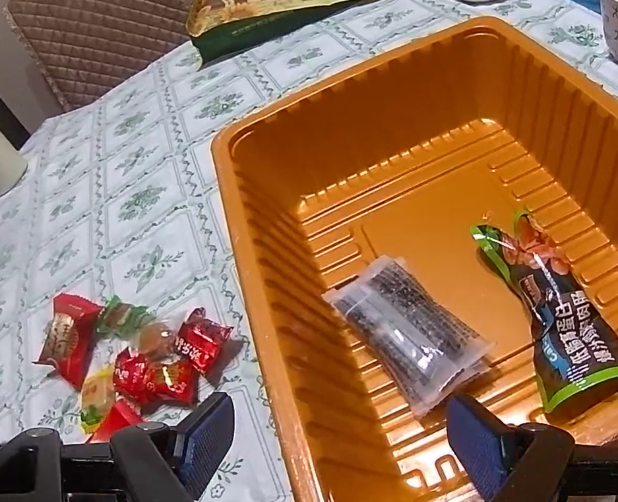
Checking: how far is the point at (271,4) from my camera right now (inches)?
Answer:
About 21.2 in from the camera.
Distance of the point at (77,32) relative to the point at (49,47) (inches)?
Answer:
It's about 3.1 in.
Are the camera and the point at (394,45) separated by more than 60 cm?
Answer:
No
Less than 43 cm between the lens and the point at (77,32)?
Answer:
No
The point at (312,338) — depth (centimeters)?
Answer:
The depth is 23.2 cm.
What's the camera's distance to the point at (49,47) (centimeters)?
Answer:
I'd say 105.8 cm.
